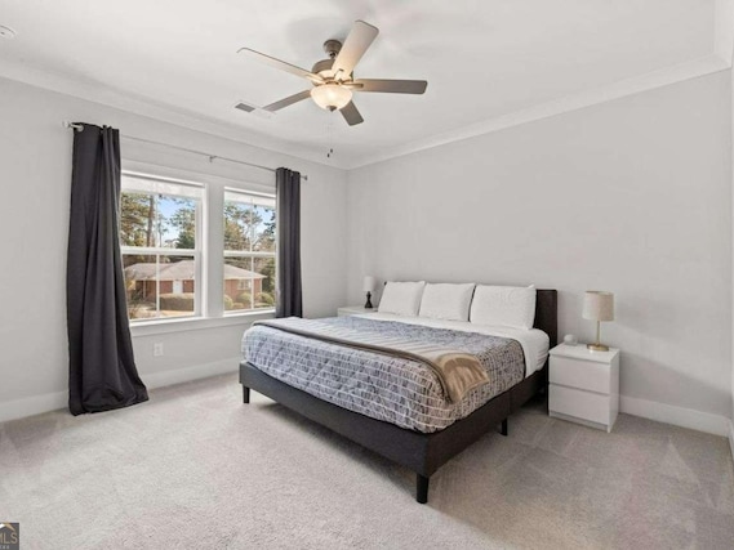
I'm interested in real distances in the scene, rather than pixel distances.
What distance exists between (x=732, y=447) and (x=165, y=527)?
3.32 metres

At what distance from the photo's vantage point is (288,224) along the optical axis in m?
4.36

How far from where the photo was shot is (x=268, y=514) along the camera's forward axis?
1.74 m

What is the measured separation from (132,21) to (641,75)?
3617mm

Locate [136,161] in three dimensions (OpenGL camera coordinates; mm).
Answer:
(-2132, 1044, -3269)

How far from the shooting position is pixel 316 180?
4.85 metres

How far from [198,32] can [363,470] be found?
2903mm

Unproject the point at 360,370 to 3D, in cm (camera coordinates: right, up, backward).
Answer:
(-4, -57, -217)

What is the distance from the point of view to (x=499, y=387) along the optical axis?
245 centimetres

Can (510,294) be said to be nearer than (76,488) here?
No

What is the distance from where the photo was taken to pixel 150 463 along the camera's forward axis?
214cm

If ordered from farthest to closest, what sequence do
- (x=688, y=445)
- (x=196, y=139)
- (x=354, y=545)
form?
(x=196, y=139) > (x=688, y=445) > (x=354, y=545)

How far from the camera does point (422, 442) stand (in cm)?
185

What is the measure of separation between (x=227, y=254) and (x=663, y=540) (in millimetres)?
3956

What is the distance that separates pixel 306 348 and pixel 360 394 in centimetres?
59

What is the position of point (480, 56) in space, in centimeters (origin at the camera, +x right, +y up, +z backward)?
(79, 154, -262)

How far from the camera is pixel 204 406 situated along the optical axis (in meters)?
3.01

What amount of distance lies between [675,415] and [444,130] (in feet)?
10.6

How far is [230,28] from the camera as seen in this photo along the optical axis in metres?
2.27

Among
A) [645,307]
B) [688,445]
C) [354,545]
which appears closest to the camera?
[354,545]

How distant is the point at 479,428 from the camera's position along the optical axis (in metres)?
2.23

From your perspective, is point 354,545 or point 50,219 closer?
point 354,545

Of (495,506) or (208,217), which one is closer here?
(495,506)
